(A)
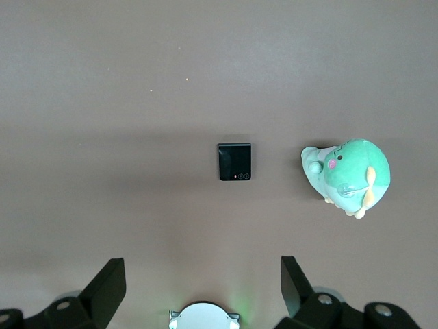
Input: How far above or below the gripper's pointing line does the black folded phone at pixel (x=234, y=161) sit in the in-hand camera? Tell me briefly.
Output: 2.0 centimeters up in the wrist view.
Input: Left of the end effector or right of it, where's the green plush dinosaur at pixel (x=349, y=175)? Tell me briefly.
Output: Right, I think.
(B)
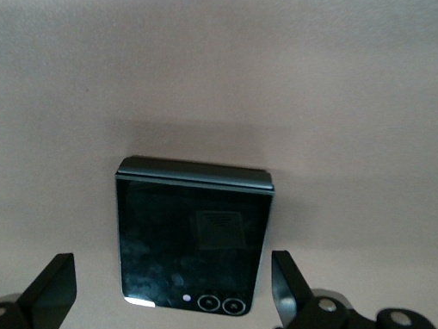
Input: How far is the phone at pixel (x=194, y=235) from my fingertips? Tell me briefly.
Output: About 1.8 centimeters straight-line.
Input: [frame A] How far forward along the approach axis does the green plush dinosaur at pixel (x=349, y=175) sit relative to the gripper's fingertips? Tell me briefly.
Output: 25.4 centimeters.
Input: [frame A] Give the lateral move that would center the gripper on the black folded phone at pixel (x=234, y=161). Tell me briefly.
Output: 4.5 centimeters right, more or less.
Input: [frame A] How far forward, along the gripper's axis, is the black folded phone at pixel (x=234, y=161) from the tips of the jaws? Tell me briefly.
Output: The black folded phone at pixel (x=234, y=161): 42.4 centimeters.
